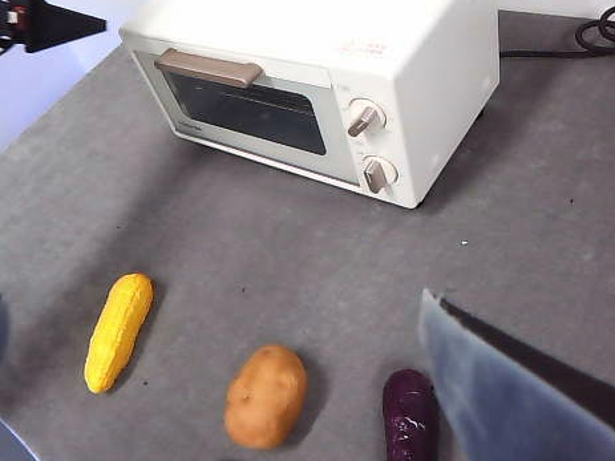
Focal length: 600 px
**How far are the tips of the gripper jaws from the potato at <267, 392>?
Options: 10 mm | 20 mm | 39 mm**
39 mm

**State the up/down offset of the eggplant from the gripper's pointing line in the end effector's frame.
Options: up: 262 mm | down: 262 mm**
down: 262 mm

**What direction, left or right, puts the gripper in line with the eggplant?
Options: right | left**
right

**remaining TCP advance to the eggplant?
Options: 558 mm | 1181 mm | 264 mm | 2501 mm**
264 mm

